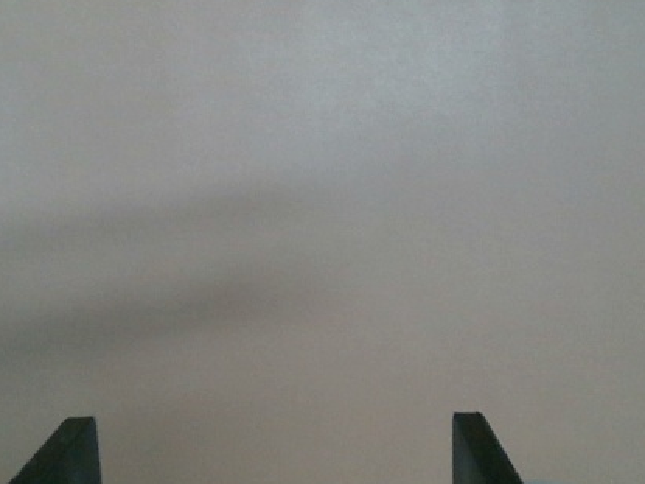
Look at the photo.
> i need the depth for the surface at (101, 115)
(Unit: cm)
58.4
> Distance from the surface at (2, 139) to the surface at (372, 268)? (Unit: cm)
39.2
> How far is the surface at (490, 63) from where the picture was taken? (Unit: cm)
58.3
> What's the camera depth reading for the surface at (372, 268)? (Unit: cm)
62.3
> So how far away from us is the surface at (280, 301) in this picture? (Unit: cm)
62.7
